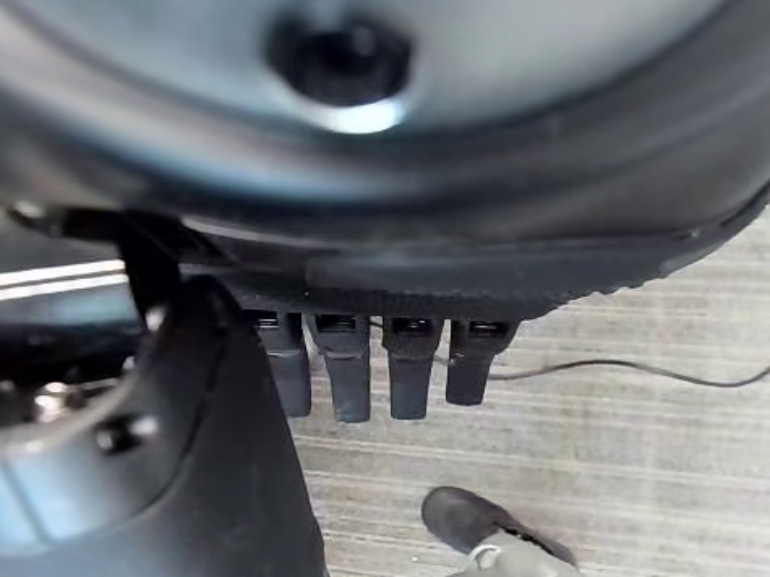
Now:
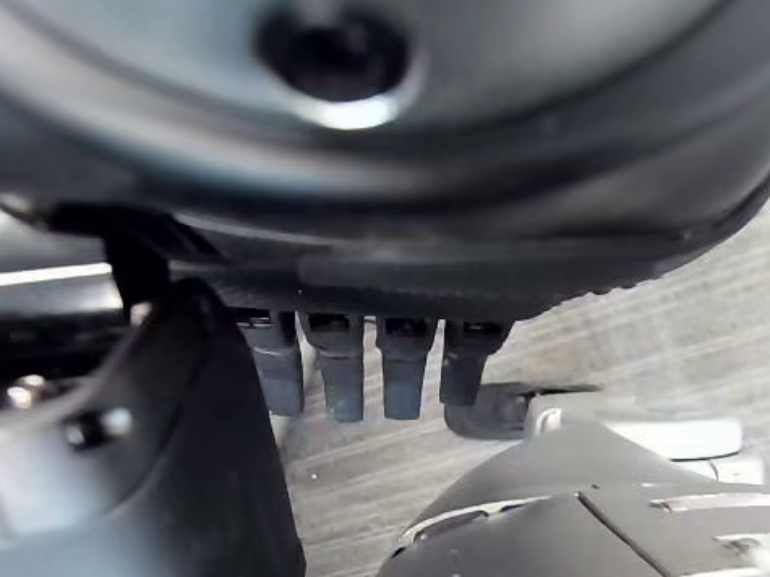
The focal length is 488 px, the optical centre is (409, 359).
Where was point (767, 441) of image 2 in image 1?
out of view
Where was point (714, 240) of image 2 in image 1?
on the gripper
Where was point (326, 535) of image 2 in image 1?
hidden
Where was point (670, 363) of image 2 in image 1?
[644, 479]
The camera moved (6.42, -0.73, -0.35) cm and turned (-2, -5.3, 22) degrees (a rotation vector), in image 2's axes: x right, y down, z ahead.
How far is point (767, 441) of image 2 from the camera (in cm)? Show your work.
In image 1: out of view, so can't triangulate
Depth by eye ≈ 56.1 cm
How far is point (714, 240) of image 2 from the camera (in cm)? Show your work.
In image 1: it moves with the camera, so can't triangulate
Depth by eye ≈ 7.2 cm
